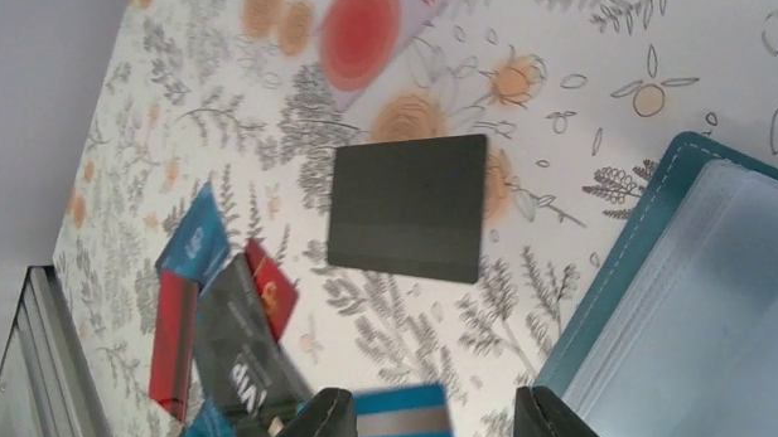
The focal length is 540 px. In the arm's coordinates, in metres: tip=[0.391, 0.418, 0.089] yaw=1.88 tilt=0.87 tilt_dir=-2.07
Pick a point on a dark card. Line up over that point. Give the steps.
Dark card: at (407, 185)
Where the gripper would land: (604, 374)
Gap right in the image: about -0.082 m
Gap up in the image: about 0.065 m
Image right, in the arm's axes = (cos(yaw), sin(yaw)) = (cos(1.88), sin(1.88)) = (-0.304, 0.953)
Image up, in the arm's axes = (-sin(yaw), cos(yaw)) = (-0.953, -0.304)
Move = gap right * image right + gap up * image up = -0.082 * (-0.304, 0.953) + 0.065 * (-0.953, -0.304) = (-0.037, -0.098) m
Target = tip + move = (0.391, 0.418) + (-0.037, -0.098) = (0.354, 0.320) m
Distance to move = sqrt((-0.037)^2 + (-0.098)^2) = 0.105 m
Lined up to begin with (within 0.02 m)? 0.105 >= 0.02, so no
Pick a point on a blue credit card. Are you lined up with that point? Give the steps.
Blue credit card: at (404, 419)
Where the gripper would land: (604, 374)
Gap right in the image: about -0.087 m
Gap up in the image: about -0.025 m
Image right, in the arm's axes = (cos(yaw), sin(yaw)) = (cos(1.88), sin(1.88)) = (-0.304, 0.953)
Image up, in the arm's axes = (-sin(yaw), cos(yaw)) = (-0.953, -0.304)
Move = gap right * image right + gap up * image up = -0.087 * (-0.304, 0.953) + (-0.025) * (-0.953, -0.304) = (0.050, -0.075) m
Target = tip + move = (0.391, 0.418) + (0.050, -0.075) = (0.441, 0.343) m
Distance to move = sqrt(0.050^2 + (-0.075)^2) = 0.090 m
Lined up (within 0.02 m)? 0.090 >= 0.02, so no
